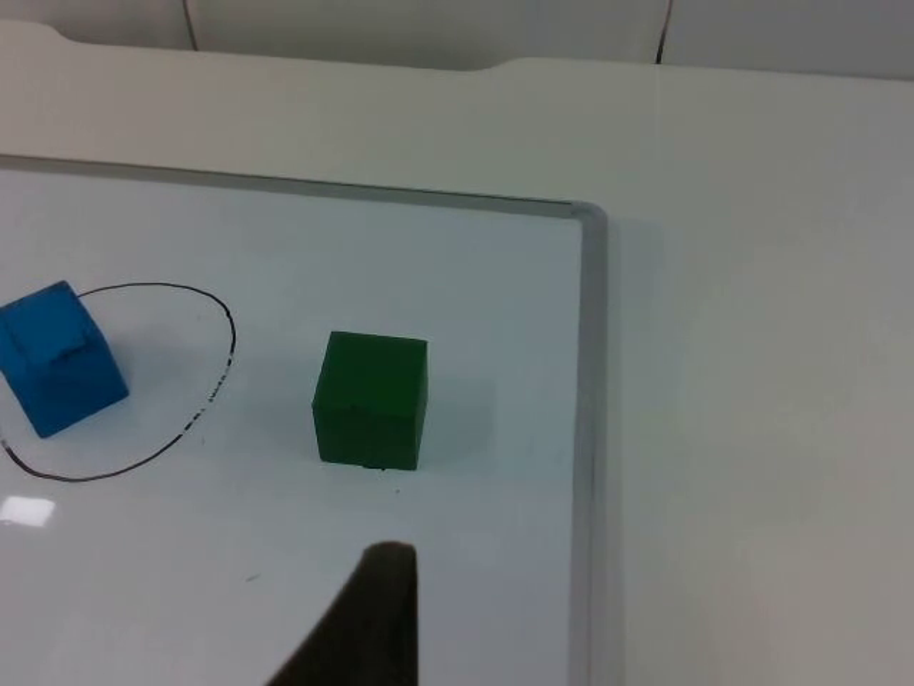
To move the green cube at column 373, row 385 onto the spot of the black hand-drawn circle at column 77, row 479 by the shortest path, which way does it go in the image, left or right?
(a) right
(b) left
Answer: (b) left
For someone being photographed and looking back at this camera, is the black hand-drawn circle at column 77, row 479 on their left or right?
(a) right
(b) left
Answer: (a) right
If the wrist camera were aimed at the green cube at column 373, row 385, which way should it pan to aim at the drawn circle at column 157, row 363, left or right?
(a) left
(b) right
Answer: (a) left
